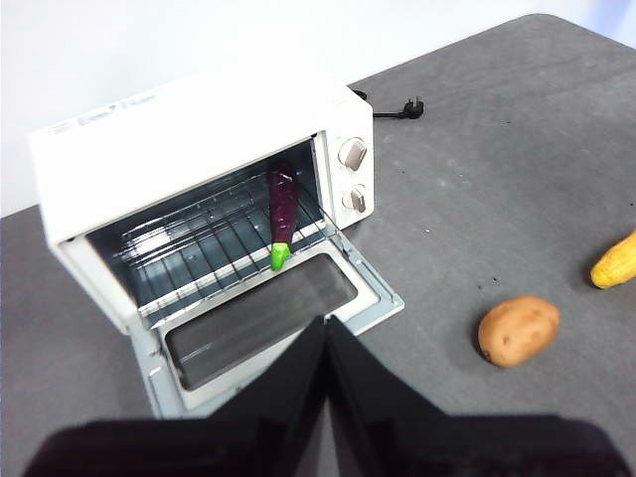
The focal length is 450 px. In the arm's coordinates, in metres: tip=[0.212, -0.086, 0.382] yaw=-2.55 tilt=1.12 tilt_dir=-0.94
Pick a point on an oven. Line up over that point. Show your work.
Oven: pixel (199, 139)
Going straight down, the gripper lands: below the picture
Error right in the picture: about -0.152 m
Error up in the picture: about 0.348 m
Picture right, in the arm's axes = (cos(yaw), sin(yaw)) = (cos(-2.55), sin(-2.55)) = (-0.830, -0.558)
Picture up, in the arm's axes = (-sin(yaw), cos(yaw)) = (0.558, -0.830)
Move = error right * picture right + error up * picture up = -0.152 * (-0.830, -0.558) + 0.348 * (0.558, -0.830) = (0.320, -0.204) m
Goal = tip + move = (0.212, -0.086) + (0.320, -0.204) = (0.532, -0.290) m
Length of the move = sqrt(0.320^2 + (-0.204)^2) = 0.379 m
Lined up already (within 0.02 m)? 0.379 >= 0.02, so no
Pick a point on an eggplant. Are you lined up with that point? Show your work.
Eggplant: pixel (281, 212)
Going straight down, the gripper lands: below the picture
Error right in the picture: about -0.077 m
Error up in the picture: about 0.323 m
Picture right, in the arm's axes = (cos(yaw), sin(yaw)) = (cos(-2.55), sin(-2.55)) = (-0.830, -0.558)
Picture up, in the arm's axes = (-sin(yaw), cos(yaw)) = (0.558, -0.830)
Move = error right * picture right + error up * picture up = -0.077 * (-0.830, -0.558) + 0.323 * (0.558, -0.830) = (0.244, -0.225) m
Goal = tip + move = (0.212, -0.086) + (0.244, -0.225) = (0.456, -0.311) m
Length of the move = sqrt(0.244^2 + (-0.225)^2) = 0.332 m
Lined up (within 0.02 m)? 0.332 >= 0.02, so no
